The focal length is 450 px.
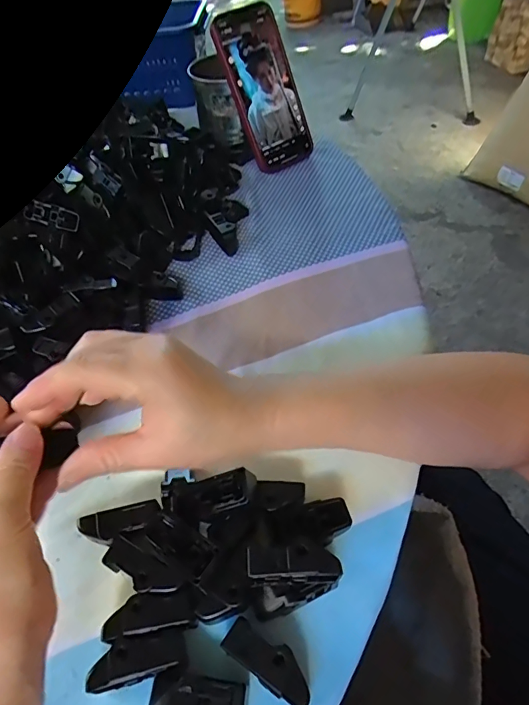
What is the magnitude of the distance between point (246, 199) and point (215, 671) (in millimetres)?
451

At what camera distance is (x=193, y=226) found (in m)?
0.474

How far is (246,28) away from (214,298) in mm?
316

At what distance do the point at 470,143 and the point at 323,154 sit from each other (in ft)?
6.837

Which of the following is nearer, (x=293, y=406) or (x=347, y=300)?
(x=293, y=406)

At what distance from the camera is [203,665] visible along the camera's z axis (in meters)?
0.235

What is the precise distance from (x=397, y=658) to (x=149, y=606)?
0.401 m

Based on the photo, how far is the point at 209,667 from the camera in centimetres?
23.4

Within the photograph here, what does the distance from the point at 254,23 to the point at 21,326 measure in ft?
1.365

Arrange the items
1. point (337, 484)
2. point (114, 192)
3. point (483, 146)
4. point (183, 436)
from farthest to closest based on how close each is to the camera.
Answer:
point (483, 146)
point (114, 192)
point (337, 484)
point (183, 436)

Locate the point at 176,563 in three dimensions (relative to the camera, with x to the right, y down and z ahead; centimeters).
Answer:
(-4.7, 11.2, 23.5)

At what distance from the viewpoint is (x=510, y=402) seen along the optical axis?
0.908 feet

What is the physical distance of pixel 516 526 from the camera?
1.746ft

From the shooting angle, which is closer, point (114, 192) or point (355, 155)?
point (114, 192)

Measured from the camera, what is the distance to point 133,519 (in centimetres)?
26.7

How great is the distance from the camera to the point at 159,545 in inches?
9.61

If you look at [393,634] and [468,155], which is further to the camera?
[468,155]

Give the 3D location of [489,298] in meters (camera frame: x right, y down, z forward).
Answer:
(0.731, -0.173, 1.510)

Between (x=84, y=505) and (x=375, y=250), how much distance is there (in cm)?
33.7

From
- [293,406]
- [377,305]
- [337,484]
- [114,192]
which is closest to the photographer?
[293,406]

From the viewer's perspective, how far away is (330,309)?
1.270ft

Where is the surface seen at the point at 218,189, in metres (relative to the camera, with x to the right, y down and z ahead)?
(-0.050, -0.176, 0.500)

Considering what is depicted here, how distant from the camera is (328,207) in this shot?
50.3 centimetres
